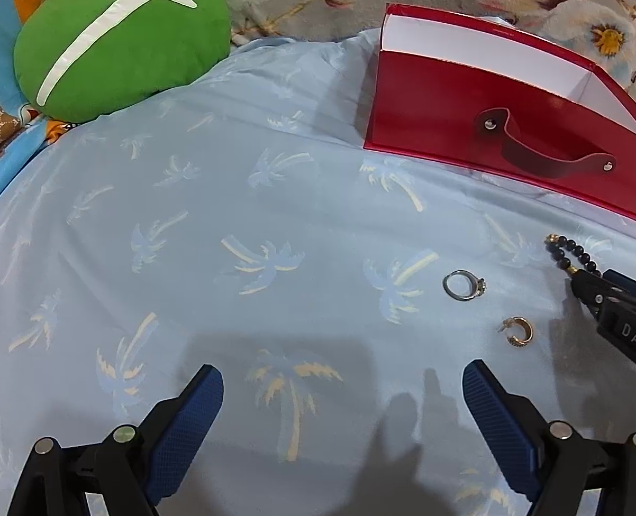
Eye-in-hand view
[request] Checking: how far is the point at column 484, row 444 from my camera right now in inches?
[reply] 4.5
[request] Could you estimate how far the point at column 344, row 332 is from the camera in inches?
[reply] 6.2
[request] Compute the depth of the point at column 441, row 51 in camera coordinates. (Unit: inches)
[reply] 14.6
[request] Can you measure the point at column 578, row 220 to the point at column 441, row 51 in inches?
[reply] 12.4
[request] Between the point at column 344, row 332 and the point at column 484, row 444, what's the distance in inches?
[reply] 3.5
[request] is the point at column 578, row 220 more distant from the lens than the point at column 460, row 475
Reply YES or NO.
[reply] YES
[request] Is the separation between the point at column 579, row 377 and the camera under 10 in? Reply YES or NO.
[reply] YES
